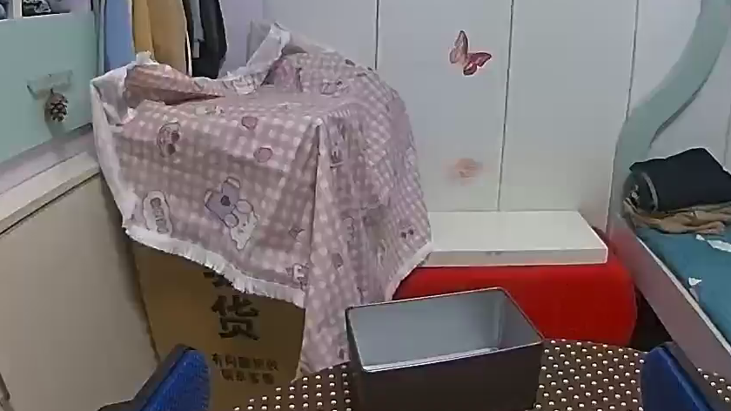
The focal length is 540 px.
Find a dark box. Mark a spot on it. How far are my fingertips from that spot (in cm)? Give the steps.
Where the fingertips would meet: at (429, 339), depth ≈ 13.1 cm
Dark box: at (405, 379), depth ≈ 37.4 cm
Forward = object depth - fingertip depth = 37.4 - 13.1 = 24.3 cm
Right of the fingertips ≈ -1.7 cm
Down from the fingertips ≈ 9.5 cm
Total distance = √(forward² + right² + down²) = √(24.3² + (-1.7)² + 9.5²) = 26.1 cm
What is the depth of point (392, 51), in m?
1.580
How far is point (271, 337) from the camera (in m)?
1.039
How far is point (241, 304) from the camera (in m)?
1.018
